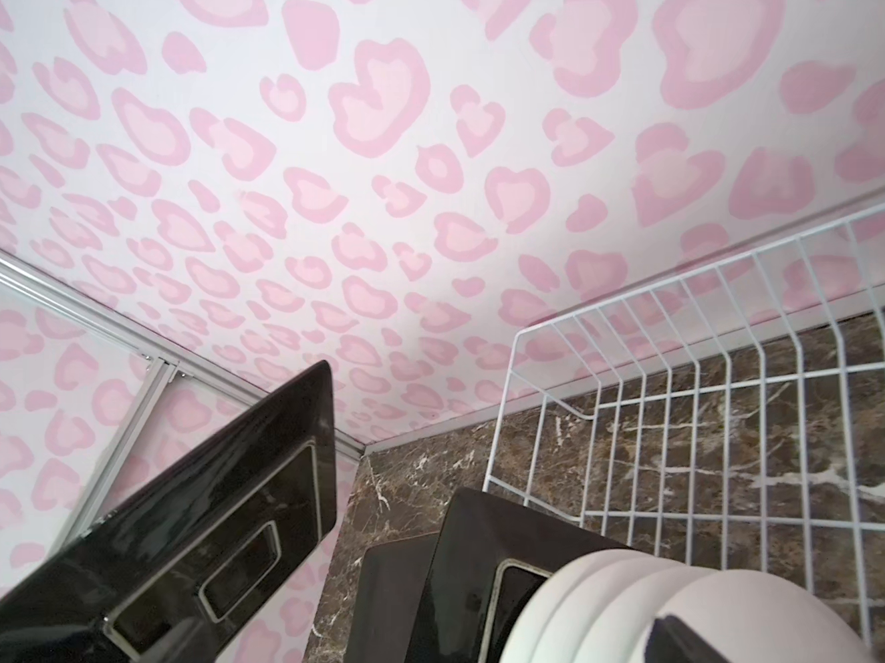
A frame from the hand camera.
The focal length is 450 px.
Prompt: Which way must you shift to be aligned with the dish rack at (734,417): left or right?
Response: right

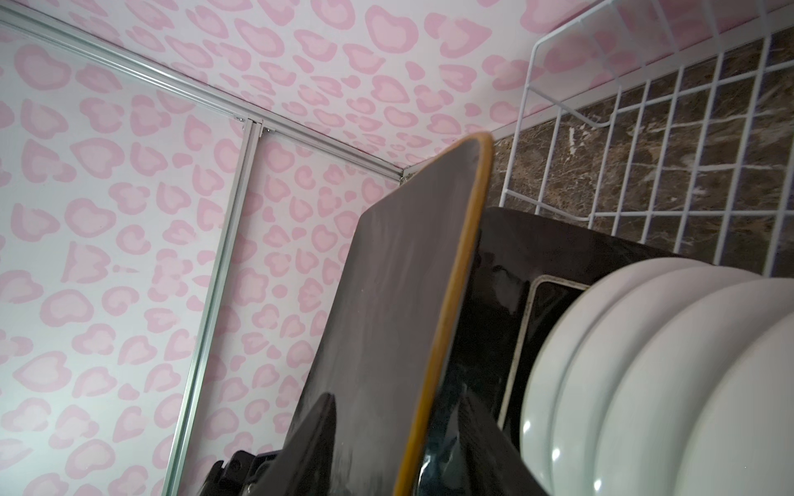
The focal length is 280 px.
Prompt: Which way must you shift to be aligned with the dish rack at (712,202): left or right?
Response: right

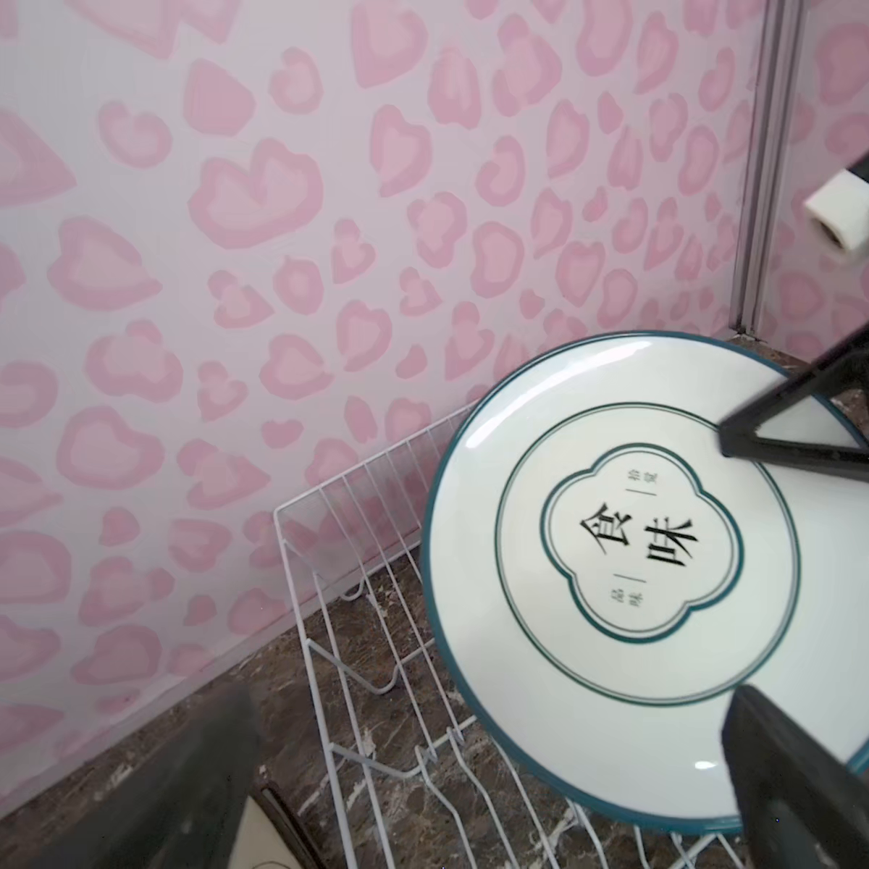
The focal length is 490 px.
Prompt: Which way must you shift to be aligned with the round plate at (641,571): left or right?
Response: right

